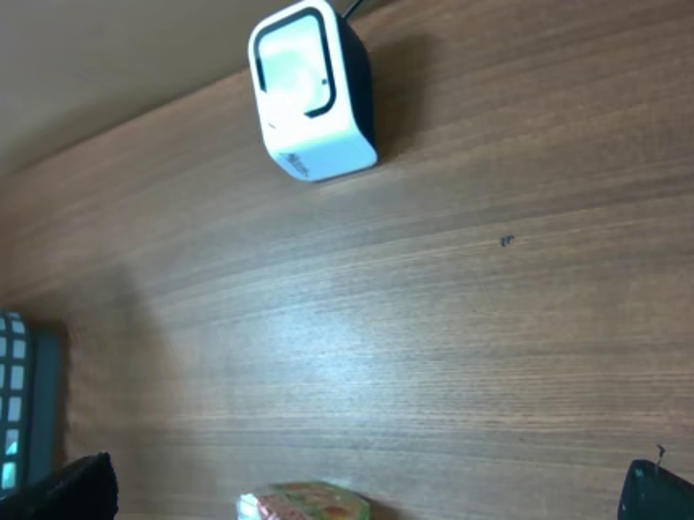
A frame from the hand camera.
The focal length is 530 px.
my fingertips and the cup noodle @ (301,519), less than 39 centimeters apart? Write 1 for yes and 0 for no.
1

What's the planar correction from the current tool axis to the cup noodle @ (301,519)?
left by 4.7 centimeters, then down by 22.6 centimeters

